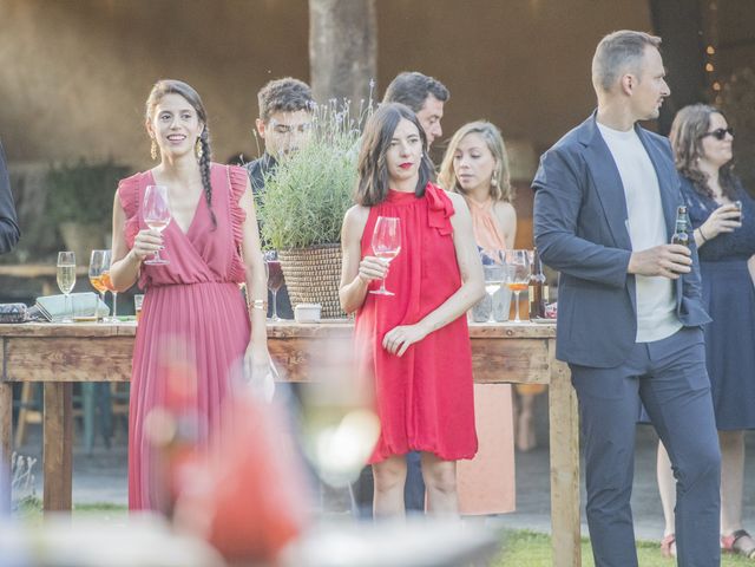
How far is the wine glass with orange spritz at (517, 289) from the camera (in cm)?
801.1
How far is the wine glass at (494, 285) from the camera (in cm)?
793.1
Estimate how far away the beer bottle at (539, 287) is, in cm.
816.5
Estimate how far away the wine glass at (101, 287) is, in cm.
844.6
